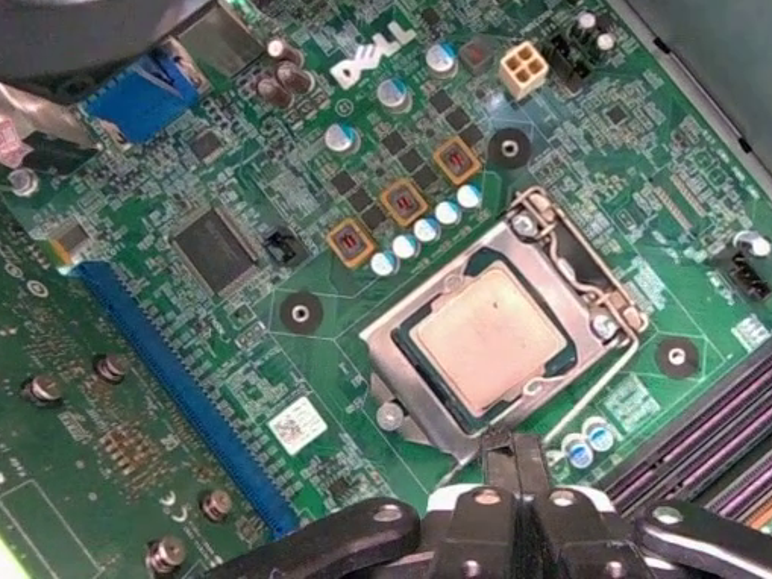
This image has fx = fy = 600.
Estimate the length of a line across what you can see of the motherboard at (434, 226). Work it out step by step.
Actual size ~ 17.3 cm
Opposite edges: (95, 493), (651, 56)
Apparent size = sqrt((651 - 95)**2 + (493 - 56)**2) = 707 px
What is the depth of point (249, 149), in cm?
17.3
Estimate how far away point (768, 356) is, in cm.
16.6
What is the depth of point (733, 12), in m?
0.147
